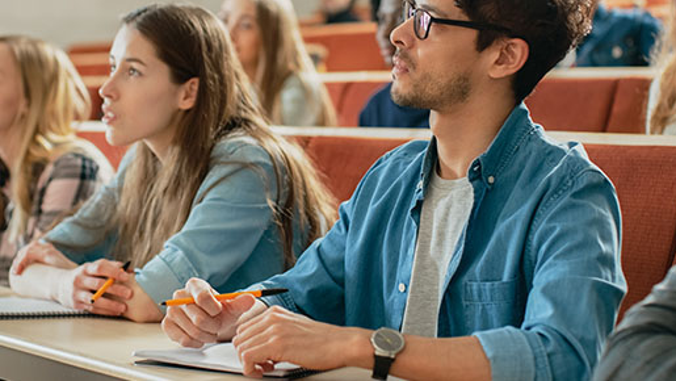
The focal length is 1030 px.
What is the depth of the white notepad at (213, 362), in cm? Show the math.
Edges: (137, 351), (313, 372)
Physical size ≈ 22.1 cm
Size in the image = √((313 − 137)² + (372 − 351)²) = 177 px
Depth = focal length × physical size ÷ size in the image = 1030 × 22.1 ÷ 177 = 128.6 cm
